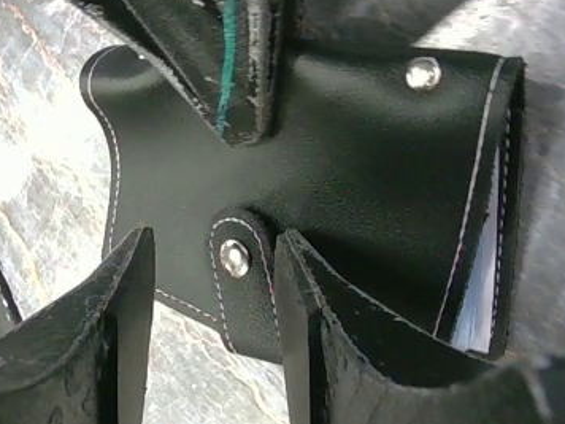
Q: does point (194, 51) sit closer to the lens than point (257, 286) does
(yes/no)
A: Yes.
Q: Looking from the camera, how much further away is point (167, 156) than point (88, 353)? Reply in plain English.
A: From the viewpoint, point (167, 156) is farther than point (88, 353) by approximately 0.085 m.
Q: Looking at this photo, what's the depth of point (354, 73)? Reply in plain English.
A: The camera is separated from point (354, 73) by 0.131 m.
Q: Looking at this photo, is point (305, 308) or point (30, 373) farther from where the picture was taken? Reply in plain English.
A: From the camera's viewpoint, the farther of point (305, 308) and point (30, 373) is point (305, 308).
Q: Find the real distance, not the image one, between point (354, 73) and point (305, 308). Reply in plain English.
A: Measured point to point, point (354, 73) and point (305, 308) are 0.056 m apart.
Q: What's the as-the-crow-flies distance from point (30, 373) to point (194, 51)? Reply in plain English.
A: In the real scene, point (30, 373) and point (194, 51) are separated by 0.082 m, point to point.
